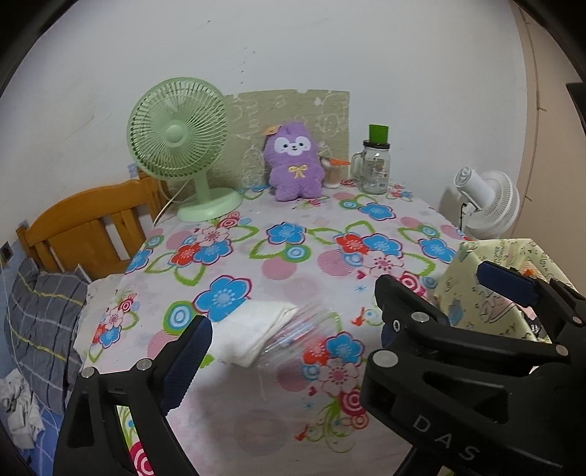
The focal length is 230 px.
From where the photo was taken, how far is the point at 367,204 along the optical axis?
50.9 centimetres

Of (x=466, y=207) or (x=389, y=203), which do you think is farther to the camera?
(x=466, y=207)

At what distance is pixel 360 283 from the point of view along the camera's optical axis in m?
0.302

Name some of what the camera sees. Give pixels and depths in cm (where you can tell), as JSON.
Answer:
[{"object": "white folded cloth", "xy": [256, 330], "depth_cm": 20.5}, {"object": "clear plastic wrapper", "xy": [304, 333]}]

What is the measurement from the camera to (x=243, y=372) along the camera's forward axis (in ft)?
0.672

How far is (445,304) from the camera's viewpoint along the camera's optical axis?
9.10 inches

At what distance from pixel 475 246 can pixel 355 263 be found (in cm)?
18.0

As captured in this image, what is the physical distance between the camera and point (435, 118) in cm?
56.8

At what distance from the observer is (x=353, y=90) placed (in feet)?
1.664

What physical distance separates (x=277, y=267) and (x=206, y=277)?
4.38 inches

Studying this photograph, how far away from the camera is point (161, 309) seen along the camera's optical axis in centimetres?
27.2

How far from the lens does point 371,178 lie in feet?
1.757

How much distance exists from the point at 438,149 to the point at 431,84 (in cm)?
24.8

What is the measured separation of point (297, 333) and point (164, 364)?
0.171 m

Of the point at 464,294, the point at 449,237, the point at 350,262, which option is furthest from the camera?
the point at 449,237

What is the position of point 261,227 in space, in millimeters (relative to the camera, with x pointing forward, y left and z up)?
(436, 66, 55)

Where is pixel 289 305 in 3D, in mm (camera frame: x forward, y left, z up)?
(233, 6, -52)

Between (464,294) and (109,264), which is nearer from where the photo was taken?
(464,294)
